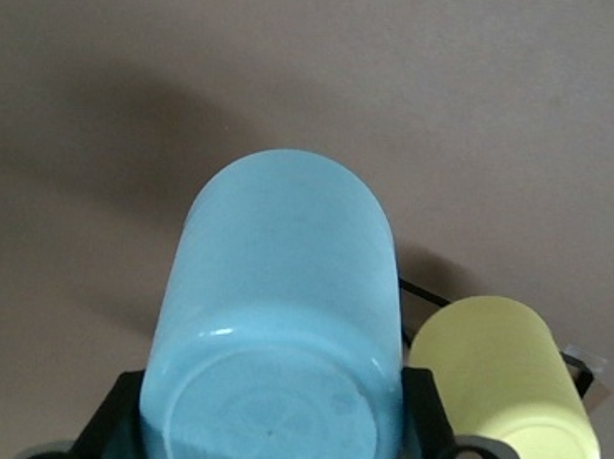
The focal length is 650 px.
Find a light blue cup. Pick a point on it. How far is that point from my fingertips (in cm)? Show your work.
Where the fingertips would meet: at (277, 399), depth: about 16.4 cm
Light blue cup: at (270, 406), depth: about 13.0 cm
Ahead = object depth - fingertip depth = 13.0 - 16.4 = -3.4 cm
Right of the fingertips: about 0.1 cm
Down from the fingertips: about -1.1 cm
Total distance = sqrt(ahead^2 + right^2 + down^2) = sqrt((-3.4)^2 + 0.1^2 + (-1.1)^2) = 3.6 cm
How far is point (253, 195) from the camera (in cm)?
17.8
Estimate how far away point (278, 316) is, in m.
0.128
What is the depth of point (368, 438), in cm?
13.2
